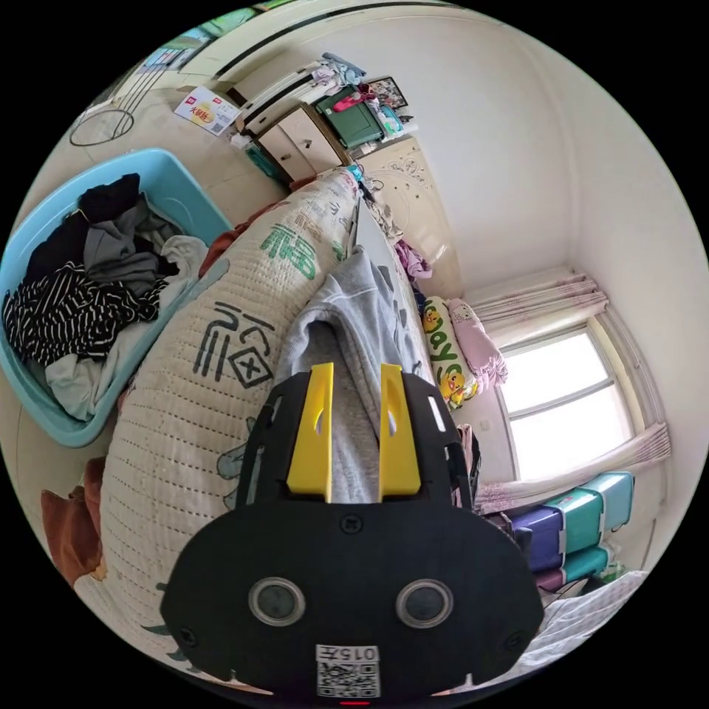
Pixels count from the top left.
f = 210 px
Would you say the surface at (289, 289) is behind the surface at (404, 479), depth-wise, from the camera's view? yep
How far does the camera sit from the surface at (254, 263), in meters? 0.208 metres
What's the z-distance of the surface at (193, 492) from the camera, in meters? 0.086 metres
Depth reading at the surface at (491, 258), in meters? 2.053 metres
